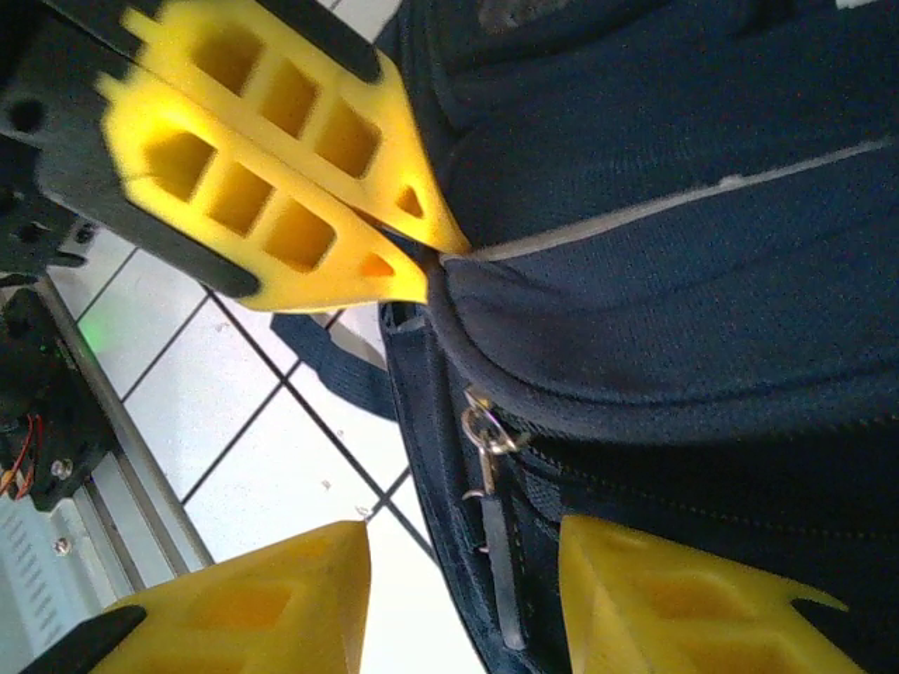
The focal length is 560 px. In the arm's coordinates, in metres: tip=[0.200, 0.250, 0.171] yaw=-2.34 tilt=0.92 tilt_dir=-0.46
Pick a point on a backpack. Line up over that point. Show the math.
Backpack: at (660, 337)
Spot straight below the gripper: (480, 549)
Offset right in the image ≈ 0.037 m
Offset up in the image ≈ 0.027 m
Image right, in the arm's axes = (cos(yaw), sin(yaw)) = (cos(-2.34), sin(-2.34)) = (-0.696, -0.718)
Image up, in the arm's axes = (-sin(yaw), cos(yaw)) = (0.718, -0.696)
Move = offset right × image right + offset up × image up = 0.037 × (-0.696, -0.718) + 0.027 × (0.718, -0.696) = (-0.006, -0.045) m
Goal = tip + move = (0.200, 0.250) + (-0.006, -0.045) = (0.194, 0.205) m
Length of the move = √((-0.006)² + (-0.045)²) = 0.045 m
Already lined up (within 0.02 m)? 0.045 ≥ 0.02, so no
